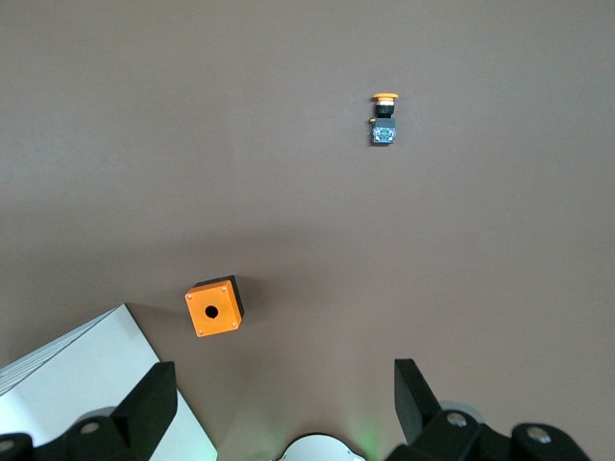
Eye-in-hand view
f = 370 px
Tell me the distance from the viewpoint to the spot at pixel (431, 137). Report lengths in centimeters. roughly 61.8 cm
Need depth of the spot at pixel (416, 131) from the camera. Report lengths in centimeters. roughly 61.7 cm
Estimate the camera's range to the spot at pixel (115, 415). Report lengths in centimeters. roughly 11.4 cm
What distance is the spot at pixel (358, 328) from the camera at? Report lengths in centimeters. roughly 68.3 cm
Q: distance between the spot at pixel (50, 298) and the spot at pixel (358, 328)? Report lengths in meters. roughly 0.571 m
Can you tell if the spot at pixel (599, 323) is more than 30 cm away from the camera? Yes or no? yes
